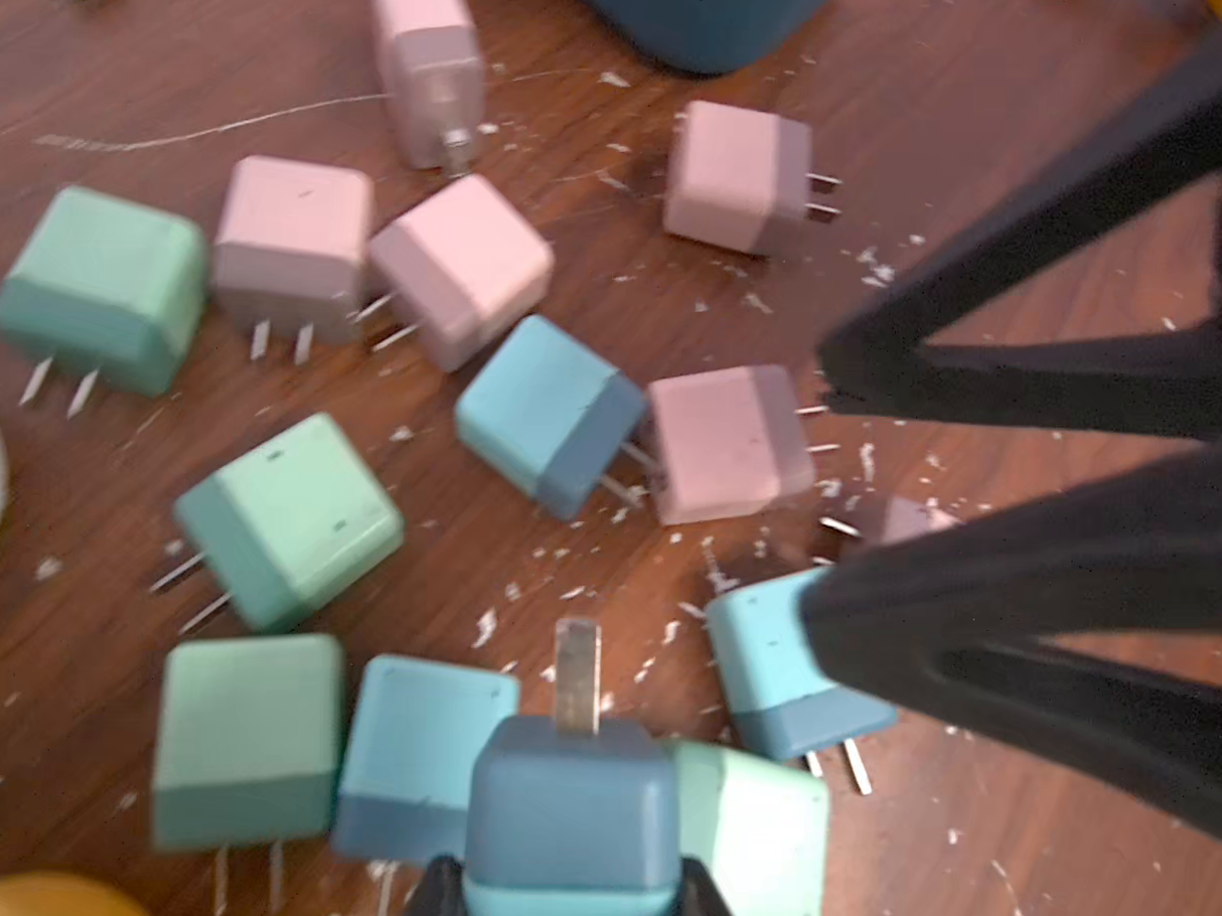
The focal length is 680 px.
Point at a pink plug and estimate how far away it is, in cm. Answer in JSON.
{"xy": [740, 158], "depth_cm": 23.7}
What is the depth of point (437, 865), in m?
0.089
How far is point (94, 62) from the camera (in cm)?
23.8
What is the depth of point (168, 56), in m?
0.243
